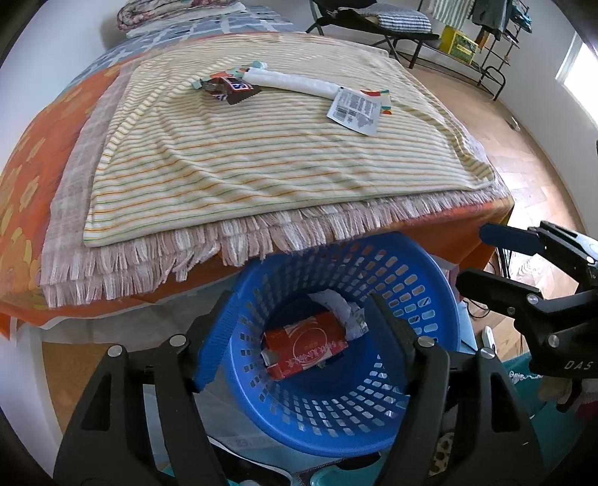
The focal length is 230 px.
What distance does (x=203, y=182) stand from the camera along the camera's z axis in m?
0.173

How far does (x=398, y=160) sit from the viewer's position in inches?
8.79

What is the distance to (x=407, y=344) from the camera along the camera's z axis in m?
0.072

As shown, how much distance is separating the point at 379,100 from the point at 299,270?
0.261m

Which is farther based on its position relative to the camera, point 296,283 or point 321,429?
point 296,283

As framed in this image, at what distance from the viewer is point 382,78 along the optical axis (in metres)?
0.332

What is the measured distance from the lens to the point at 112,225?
14.6 centimetres

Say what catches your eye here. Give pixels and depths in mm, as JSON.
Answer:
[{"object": "flat barcode label", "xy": [353, 110], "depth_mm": 241}, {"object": "brown candy wrapper", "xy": [232, 89], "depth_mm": 202}, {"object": "blue basket", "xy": [441, 329], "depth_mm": 217}, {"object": "striped cloth", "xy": [262, 161], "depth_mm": 193}, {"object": "long white wrapper", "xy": [295, 83], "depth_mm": 244}, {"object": "red packet", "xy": [307, 346], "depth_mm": 350}]

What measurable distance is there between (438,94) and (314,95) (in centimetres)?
146.4

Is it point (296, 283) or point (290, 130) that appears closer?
point (290, 130)

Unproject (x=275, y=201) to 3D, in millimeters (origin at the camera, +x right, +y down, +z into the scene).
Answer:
(-18, -26, 174)

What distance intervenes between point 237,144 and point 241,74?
0.470 ft

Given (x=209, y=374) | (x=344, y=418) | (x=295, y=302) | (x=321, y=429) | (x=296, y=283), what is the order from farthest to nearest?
(x=295, y=302) > (x=296, y=283) > (x=344, y=418) > (x=321, y=429) > (x=209, y=374)

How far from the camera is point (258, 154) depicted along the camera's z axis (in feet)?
0.644

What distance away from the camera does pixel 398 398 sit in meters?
0.209

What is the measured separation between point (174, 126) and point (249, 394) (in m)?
0.273

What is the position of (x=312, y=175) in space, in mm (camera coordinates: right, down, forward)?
(11, -52, 193)

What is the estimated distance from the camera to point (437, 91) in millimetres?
1140
